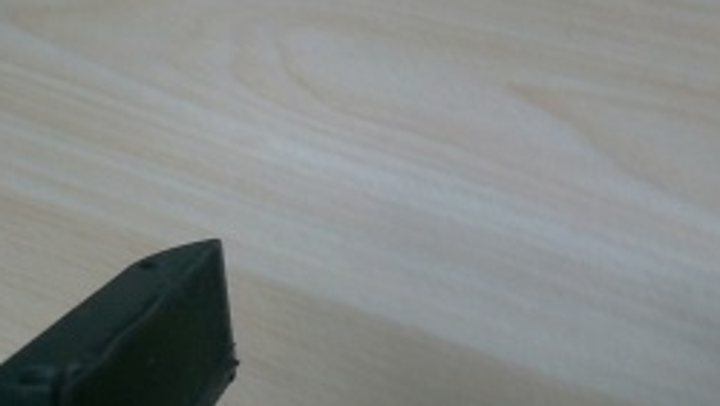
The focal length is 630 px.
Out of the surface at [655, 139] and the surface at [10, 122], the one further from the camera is the surface at [10, 122].
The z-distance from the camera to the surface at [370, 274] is 141 mm.
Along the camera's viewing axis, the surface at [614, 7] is 168 mm out.
